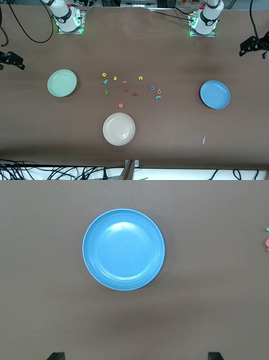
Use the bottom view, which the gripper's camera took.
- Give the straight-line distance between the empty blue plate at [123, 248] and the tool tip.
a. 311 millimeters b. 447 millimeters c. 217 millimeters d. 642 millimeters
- b
